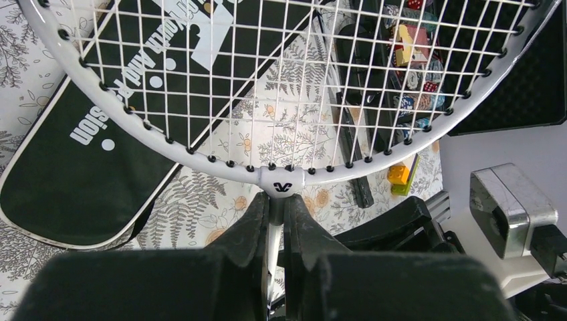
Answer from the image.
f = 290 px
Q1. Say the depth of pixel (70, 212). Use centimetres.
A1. Around 24.5 centimetres.

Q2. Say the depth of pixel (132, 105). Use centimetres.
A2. Around 27.9 centimetres.

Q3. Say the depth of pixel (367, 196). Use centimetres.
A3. Around 52.1 centimetres.

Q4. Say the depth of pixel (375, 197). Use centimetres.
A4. Around 56.7 centimetres.

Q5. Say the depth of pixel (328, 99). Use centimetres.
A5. Around 47.6 centimetres.

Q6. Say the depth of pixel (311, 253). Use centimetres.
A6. Around 7.3 centimetres.

